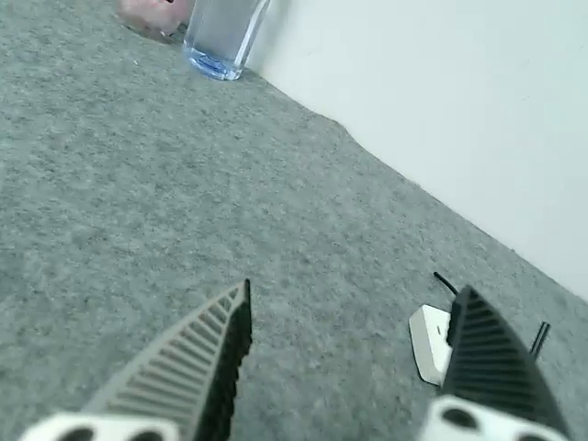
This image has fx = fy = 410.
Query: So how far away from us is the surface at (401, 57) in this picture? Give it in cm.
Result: 38.4 centimetres.
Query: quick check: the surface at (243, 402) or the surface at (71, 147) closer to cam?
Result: The surface at (243, 402).
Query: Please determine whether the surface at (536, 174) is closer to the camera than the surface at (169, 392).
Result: No.
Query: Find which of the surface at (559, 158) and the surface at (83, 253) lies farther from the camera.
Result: The surface at (559, 158).
